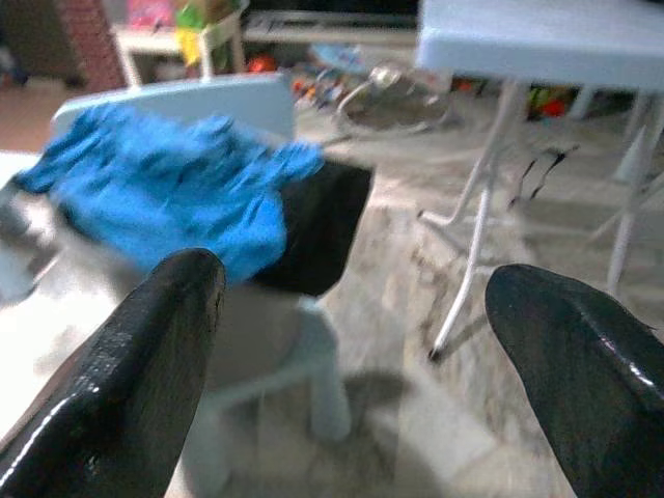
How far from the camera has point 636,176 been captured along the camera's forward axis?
39.54 inches

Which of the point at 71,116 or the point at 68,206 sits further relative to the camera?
the point at 71,116

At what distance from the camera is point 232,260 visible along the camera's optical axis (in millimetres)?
416

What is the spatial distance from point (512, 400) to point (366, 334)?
37.2 centimetres

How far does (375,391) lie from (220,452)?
14.07 inches

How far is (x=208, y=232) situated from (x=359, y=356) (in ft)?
2.339

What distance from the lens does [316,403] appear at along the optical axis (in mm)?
840

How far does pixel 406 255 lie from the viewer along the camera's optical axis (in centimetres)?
135.0

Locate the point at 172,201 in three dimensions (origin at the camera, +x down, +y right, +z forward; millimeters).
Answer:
(-49, -168, 440)

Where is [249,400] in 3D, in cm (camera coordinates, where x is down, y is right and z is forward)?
(34.2, -19.2, 95.2)

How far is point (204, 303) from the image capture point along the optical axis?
3.43 inches

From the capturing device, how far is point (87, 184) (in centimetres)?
45.3

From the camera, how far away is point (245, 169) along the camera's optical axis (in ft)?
1.636

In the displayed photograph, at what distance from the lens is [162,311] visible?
6.9cm

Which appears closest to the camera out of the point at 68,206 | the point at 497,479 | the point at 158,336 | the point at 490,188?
the point at 158,336

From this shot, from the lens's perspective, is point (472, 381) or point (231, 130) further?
point (472, 381)

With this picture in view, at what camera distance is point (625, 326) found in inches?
2.63

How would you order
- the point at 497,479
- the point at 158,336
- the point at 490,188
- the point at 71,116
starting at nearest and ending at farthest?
the point at 158,336 < the point at 71,116 < the point at 497,479 < the point at 490,188

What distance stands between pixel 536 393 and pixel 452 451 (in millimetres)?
907

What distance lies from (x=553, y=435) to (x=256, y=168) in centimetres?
46.6

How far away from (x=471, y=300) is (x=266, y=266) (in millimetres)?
909

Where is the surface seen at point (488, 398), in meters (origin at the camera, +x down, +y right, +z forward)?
(0.344, 0.351, 0.967)

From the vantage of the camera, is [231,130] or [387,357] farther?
[387,357]
